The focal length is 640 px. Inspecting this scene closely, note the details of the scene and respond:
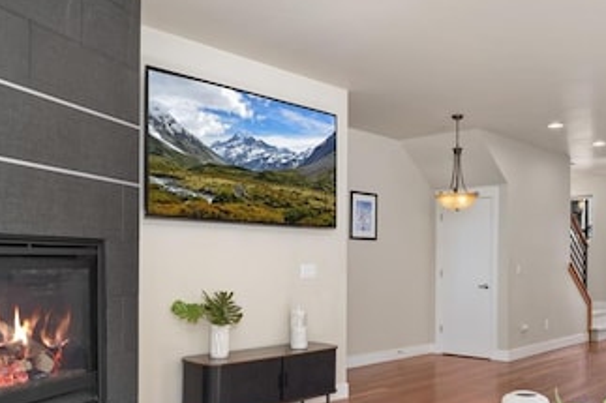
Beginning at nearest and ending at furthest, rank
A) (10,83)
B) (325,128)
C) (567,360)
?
(10,83), (325,128), (567,360)

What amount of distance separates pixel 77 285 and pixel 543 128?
5.22 metres

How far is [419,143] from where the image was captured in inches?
293

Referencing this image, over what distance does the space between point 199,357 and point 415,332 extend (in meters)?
3.99

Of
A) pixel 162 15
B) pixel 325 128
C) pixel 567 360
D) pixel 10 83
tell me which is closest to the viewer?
pixel 10 83

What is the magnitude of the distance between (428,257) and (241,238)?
3.85 meters

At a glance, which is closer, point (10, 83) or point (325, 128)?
point (10, 83)

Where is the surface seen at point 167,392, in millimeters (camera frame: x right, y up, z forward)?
(-855, -1241, 4198)

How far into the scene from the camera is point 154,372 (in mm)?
4157

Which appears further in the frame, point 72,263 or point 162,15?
point 162,15

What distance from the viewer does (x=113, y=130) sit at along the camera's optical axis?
3.37m

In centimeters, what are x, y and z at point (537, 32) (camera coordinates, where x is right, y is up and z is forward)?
(147, 105, 391)

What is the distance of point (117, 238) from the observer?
335cm

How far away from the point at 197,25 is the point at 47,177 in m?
1.62

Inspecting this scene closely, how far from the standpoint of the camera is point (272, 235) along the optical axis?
194 inches

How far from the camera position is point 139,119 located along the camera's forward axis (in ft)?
12.6

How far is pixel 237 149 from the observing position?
4.64 metres

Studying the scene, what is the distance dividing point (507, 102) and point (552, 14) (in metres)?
2.11

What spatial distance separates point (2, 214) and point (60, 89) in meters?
0.65

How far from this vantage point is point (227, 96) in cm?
463

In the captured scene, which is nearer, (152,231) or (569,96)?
(152,231)

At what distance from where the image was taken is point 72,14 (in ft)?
10.4

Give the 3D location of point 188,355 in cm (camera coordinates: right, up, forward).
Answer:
(-74, -103, 432)
